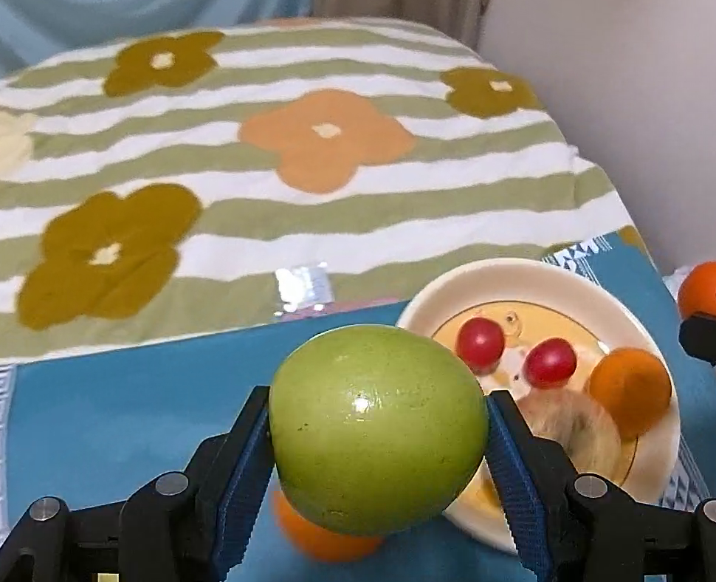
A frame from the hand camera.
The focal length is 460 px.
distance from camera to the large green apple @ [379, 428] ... 3.3 inches
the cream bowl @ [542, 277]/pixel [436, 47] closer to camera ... the cream bowl @ [542, 277]
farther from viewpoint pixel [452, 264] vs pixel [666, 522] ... pixel [452, 264]
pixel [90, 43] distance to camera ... 41.9 inches
